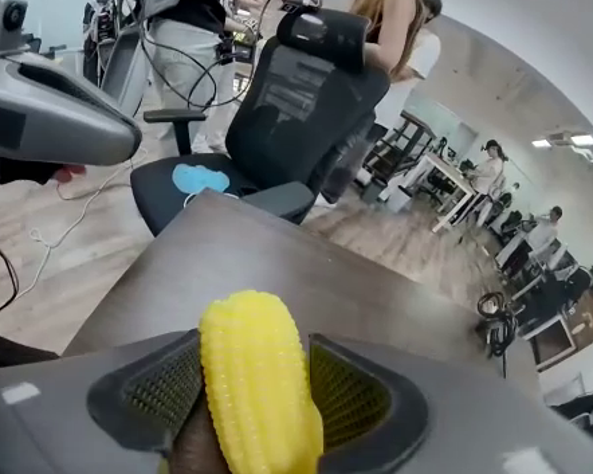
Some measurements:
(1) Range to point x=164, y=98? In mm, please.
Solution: ~607 mm
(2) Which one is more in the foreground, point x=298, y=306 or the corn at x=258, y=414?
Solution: The corn at x=258, y=414
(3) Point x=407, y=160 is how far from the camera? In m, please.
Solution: ~2.283 m
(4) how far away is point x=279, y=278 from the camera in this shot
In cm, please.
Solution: ~17.6 cm
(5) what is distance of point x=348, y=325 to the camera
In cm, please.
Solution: ~17.5 cm
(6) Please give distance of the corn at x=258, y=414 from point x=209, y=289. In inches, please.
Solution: ~3.6 in
